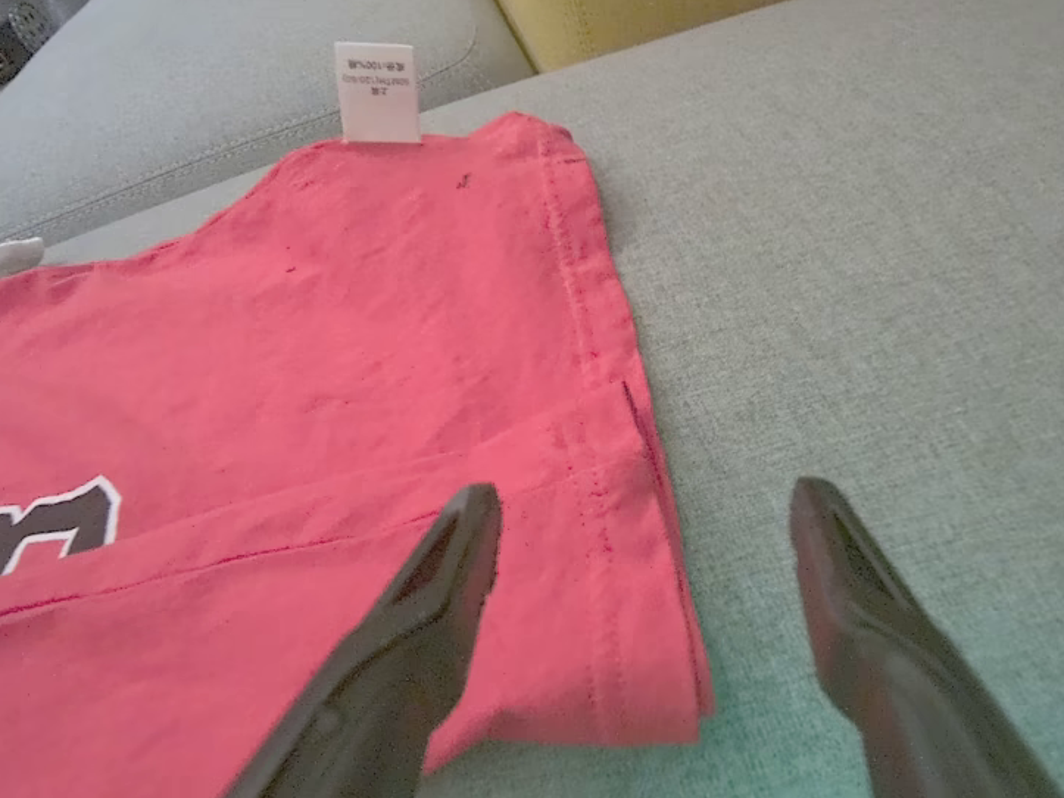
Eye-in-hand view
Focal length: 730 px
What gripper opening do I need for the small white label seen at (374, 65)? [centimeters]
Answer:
About 2.6 cm.
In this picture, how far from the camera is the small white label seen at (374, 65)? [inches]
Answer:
Approximately 9.5 in.
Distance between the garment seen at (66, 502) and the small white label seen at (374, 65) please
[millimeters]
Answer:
~166 mm
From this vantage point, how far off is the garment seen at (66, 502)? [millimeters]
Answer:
Close to 198 mm.
